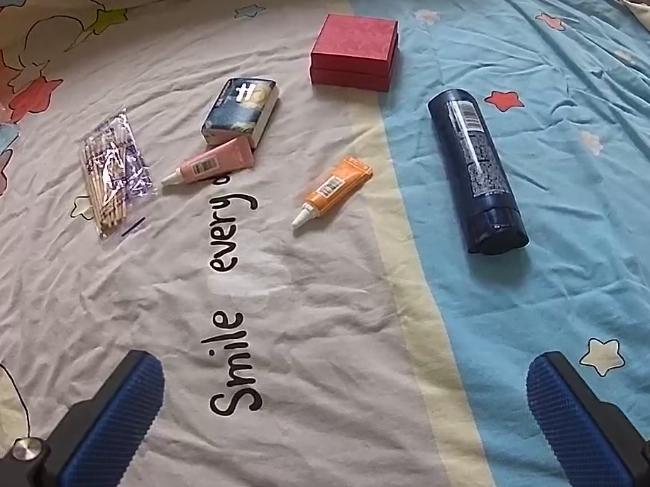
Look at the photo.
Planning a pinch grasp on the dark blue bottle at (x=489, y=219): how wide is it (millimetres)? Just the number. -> 39
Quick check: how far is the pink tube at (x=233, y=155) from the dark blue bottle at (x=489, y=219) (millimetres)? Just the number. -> 195
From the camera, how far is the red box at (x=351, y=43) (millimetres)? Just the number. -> 355
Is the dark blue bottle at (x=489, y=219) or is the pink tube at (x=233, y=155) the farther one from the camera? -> pink tube
